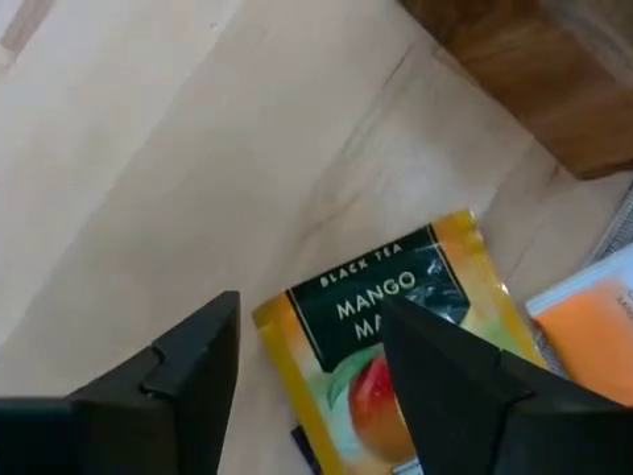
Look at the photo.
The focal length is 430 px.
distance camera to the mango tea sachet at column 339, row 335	4.4 inches.
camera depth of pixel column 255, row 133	4.5 inches.
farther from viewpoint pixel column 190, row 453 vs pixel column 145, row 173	Pixel column 145, row 173.
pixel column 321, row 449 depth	4.3 inches.
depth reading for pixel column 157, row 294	4.3 inches.
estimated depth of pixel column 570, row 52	4.0 inches.
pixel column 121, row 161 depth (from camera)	4.3 inches.
